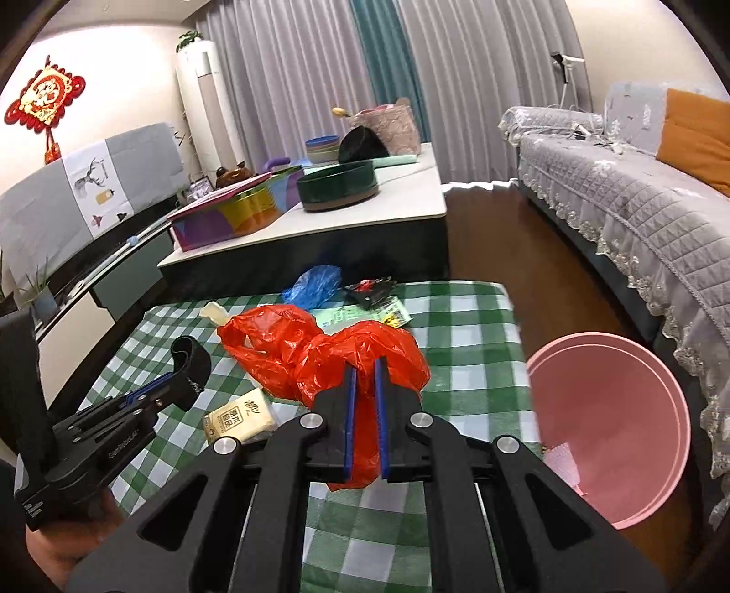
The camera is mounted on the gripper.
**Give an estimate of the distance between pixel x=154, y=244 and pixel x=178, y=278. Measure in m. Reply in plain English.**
Straight line: 1.072m.

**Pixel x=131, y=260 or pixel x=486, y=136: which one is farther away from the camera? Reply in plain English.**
The more distant is pixel x=486, y=136.

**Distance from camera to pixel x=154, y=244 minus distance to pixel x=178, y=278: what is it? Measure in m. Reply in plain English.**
It's 0.705m farther away.

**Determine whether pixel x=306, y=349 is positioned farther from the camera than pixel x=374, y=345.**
Yes

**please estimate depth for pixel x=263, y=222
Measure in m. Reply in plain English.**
Looks like 0.452m.

